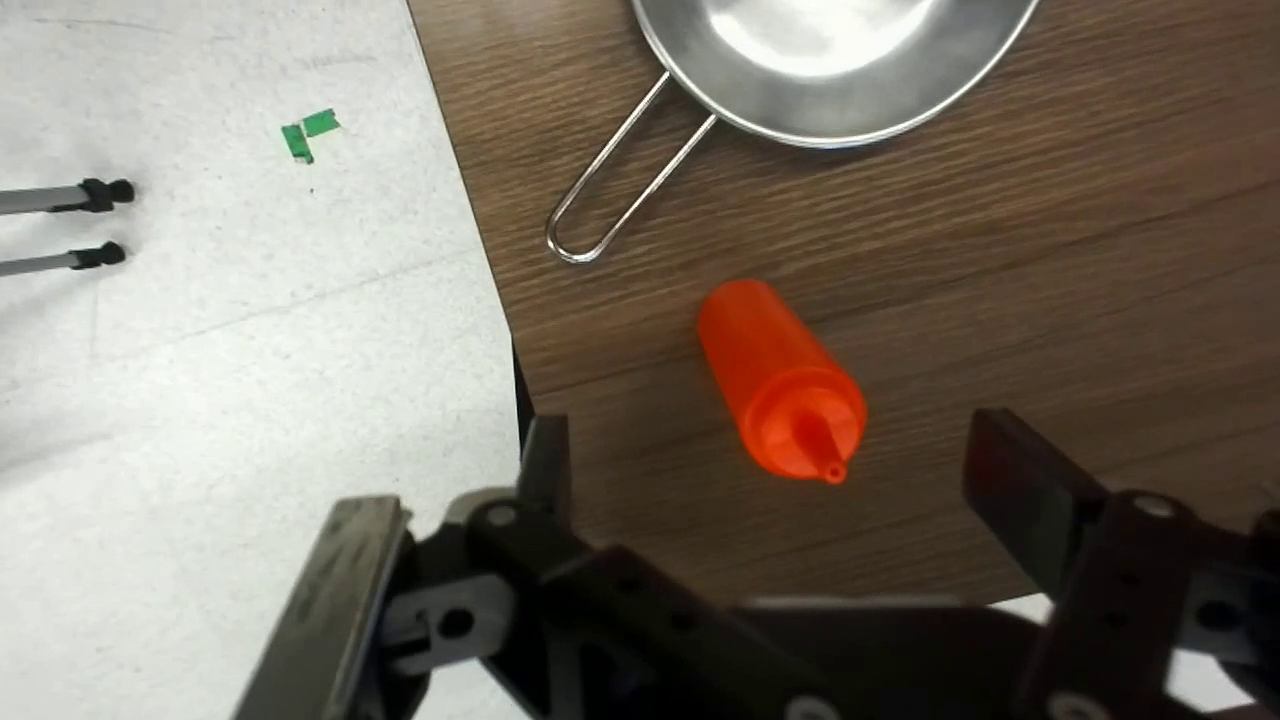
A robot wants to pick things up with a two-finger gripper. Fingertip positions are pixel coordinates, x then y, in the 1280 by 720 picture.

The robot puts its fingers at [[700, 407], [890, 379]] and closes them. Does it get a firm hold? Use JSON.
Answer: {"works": true}

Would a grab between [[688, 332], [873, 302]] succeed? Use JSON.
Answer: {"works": false, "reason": "slips"}

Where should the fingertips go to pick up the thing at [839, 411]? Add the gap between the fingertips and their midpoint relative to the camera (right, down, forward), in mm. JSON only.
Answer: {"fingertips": [[703, 448], [878, 342]], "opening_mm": 56, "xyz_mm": [41, 10, 205]}

